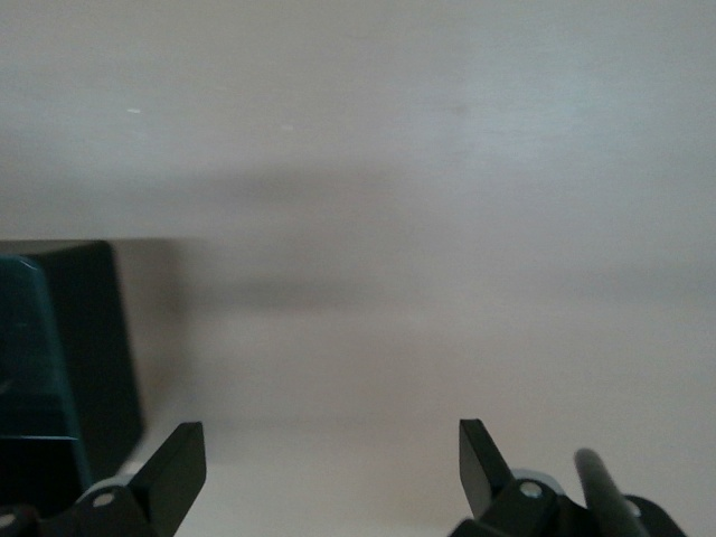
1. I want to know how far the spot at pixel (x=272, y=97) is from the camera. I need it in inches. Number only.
14.2
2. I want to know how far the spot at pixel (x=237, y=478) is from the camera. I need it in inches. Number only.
18.3
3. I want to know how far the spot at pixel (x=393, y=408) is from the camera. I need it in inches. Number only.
16.9
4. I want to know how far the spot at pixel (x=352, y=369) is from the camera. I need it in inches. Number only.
16.6
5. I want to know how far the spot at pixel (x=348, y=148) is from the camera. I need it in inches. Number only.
14.4
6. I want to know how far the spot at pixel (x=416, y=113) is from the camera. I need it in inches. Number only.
14.0
